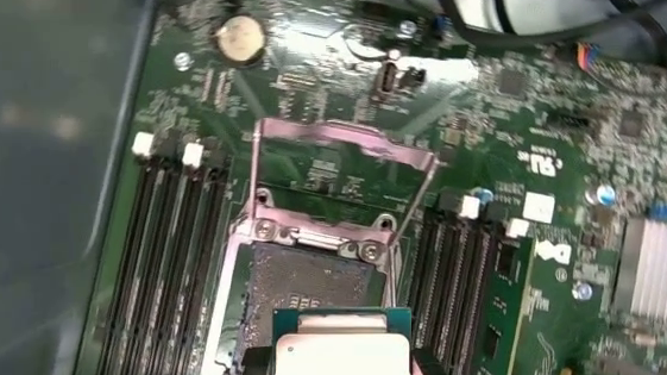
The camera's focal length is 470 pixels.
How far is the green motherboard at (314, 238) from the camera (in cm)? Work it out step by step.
True span ≈ 22.7 cm
Edge pixels: (115, 197), (623, 302)
Apparent span = √((623 − 115)² + (302 − 197)²) = 519 px
Depth = focal length × true span ÷ apparent span = 470 × 22.7 ÷ 519 = 20.6 cm
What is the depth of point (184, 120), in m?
0.207
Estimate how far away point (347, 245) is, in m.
0.203
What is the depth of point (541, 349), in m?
0.208
